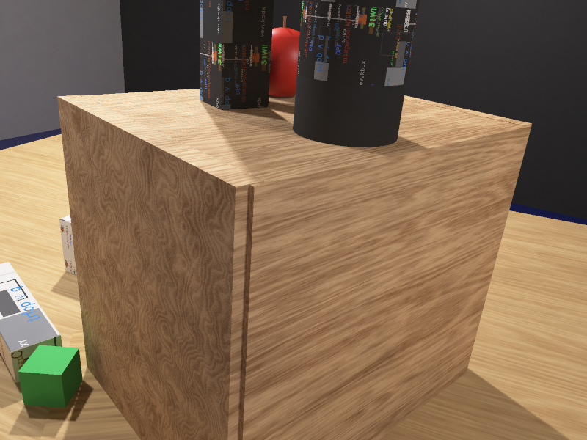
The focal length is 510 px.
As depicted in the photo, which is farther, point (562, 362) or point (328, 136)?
point (562, 362)

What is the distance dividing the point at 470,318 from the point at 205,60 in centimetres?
35.1

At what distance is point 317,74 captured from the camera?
1.067 ft

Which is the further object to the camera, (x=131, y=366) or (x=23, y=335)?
(x=23, y=335)

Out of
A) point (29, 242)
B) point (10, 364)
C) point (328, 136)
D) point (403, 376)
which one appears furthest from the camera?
point (29, 242)

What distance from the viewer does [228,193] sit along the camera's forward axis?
253mm

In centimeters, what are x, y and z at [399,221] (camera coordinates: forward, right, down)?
(35.3, 7.4, 0.1)

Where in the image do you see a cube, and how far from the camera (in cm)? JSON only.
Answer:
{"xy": [50, 376], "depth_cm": 45.1}

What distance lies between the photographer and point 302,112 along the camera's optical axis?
344 mm

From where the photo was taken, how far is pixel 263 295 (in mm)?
283

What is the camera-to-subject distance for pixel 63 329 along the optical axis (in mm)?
571

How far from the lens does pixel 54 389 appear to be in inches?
17.98

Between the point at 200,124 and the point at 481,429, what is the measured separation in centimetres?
38.1

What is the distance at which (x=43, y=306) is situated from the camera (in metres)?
0.609

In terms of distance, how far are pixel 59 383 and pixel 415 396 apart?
0.328 meters

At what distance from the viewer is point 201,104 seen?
0.424 m

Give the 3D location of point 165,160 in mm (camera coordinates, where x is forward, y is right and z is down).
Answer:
(295, -74, -35)

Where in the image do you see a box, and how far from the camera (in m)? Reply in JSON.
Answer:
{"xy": [21, 322], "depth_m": 0.516}
